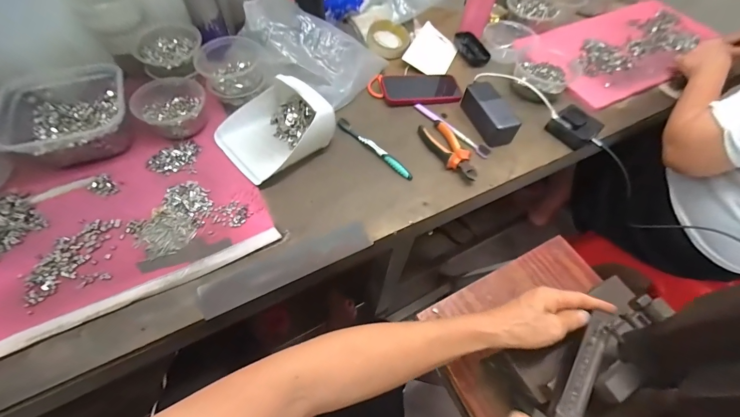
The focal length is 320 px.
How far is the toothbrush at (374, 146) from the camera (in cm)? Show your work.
Edges: (338, 120), (412, 178)
Actual size across the view: about 17.1 cm
Size in the image = sqrt((412 - 338)^2 + (178 - 120)^2) = 94 px
Distance from the camera = focal length * actual size / size in the image = 320 * 17.1 / 94 = 58.2 cm
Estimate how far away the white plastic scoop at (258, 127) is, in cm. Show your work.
Edges: (236, 167), (321, 95)
Actual size across the view: about 19.0 cm
Size in the image = sqrt((321 - 236)^2 + (167 - 95)^2) = 111 px
Distance from the camera = focal length * actual size / size in the image = 320 * 19.0 / 111 = 54.8 cm
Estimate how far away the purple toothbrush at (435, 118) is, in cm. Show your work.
Edges: (417, 103), (488, 154)
Actual size across the view: about 17.0 cm
Size in the image = sqrt((488 - 417)^2 + (154 - 103)^2) = 87 px
Distance from the camera = focal length * actual size / size in the image = 320 * 17.0 / 87 = 62.5 cm
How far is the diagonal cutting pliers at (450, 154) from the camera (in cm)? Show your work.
Edges: (423, 125), (471, 180)
Actual size across the view: about 13.5 cm
Size in the image = sqrt((471 - 423)^2 + (180 - 125)^2) = 73 px
Distance from the camera = focal length * actual size / size in the image = 320 * 13.5 / 73 = 59.2 cm
